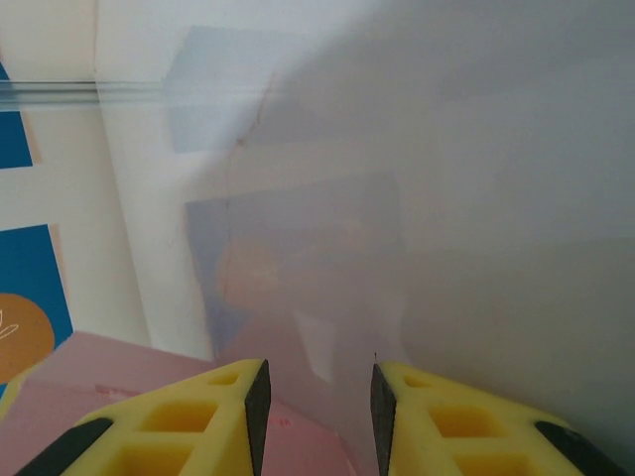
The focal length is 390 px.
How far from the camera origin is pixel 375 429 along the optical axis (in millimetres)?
90

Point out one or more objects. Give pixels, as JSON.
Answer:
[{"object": "pink card", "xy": [110, 367]}]

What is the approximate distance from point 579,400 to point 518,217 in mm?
31

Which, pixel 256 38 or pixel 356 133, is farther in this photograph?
pixel 256 38

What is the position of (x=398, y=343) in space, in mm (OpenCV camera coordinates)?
(21, 27, 100)

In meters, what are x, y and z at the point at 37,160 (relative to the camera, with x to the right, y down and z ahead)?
(-0.513, -0.144, 0.712)

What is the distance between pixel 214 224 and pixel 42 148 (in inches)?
26.95

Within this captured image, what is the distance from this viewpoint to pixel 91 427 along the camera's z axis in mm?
61

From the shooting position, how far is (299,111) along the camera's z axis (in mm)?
119

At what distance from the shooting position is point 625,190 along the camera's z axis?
0.052 m

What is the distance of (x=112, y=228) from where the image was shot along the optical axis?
0.775m

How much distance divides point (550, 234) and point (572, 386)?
25mm

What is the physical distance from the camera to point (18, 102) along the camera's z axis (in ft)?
2.275

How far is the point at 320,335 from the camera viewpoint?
0.137 m

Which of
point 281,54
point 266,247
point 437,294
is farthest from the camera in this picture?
point 266,247

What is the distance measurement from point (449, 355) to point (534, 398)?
0.019m

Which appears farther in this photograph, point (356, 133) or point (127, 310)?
point (127, 310)

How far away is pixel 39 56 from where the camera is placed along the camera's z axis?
0.594m
